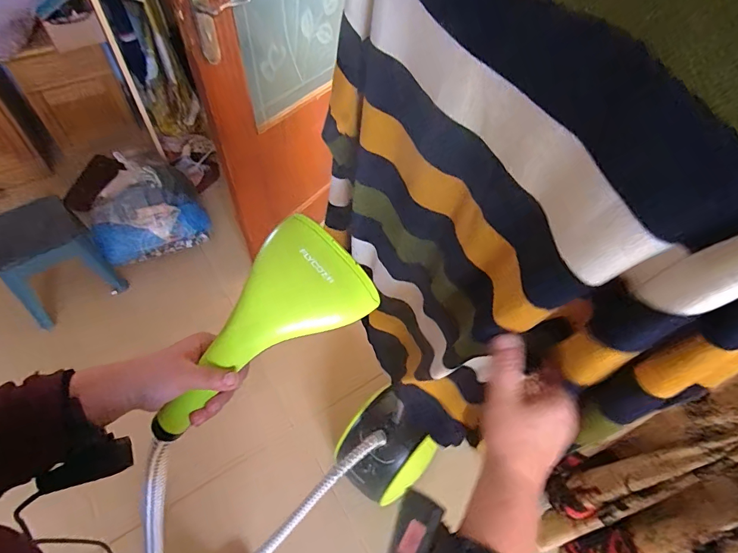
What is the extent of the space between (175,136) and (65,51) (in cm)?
53.5

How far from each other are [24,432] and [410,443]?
0.924 metres

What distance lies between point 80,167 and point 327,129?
2086 millimetres

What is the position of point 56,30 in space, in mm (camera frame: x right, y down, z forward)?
(-1241, -981, 1623)

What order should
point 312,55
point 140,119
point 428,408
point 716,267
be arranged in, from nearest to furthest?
1. point 716,267
2. point 428,408
3. point 312,55
4. point 140,119

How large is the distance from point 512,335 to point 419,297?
18.9 cm

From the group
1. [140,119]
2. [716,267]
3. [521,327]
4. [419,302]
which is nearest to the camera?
[716,267]

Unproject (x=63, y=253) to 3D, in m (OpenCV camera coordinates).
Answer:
(-1.021, -0.079, 1.365)

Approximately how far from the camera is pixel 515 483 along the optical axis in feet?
1.017

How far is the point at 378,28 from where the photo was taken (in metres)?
0.361

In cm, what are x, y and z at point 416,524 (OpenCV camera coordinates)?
(3.6, 18.4, 30.3)

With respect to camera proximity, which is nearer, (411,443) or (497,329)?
(497,329)

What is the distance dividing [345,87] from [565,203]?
0.982 ft

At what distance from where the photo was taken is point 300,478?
1.254m

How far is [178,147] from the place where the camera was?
208.6 centimetres

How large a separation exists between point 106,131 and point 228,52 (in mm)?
1336

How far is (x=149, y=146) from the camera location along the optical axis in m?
2.094

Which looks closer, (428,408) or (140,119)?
(428,408)

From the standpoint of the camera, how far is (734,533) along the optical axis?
0.578m

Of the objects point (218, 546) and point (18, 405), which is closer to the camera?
point (18, 405)

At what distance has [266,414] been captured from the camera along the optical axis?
1373mm

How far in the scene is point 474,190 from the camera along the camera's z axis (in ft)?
1.089

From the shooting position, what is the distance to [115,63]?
1867mm
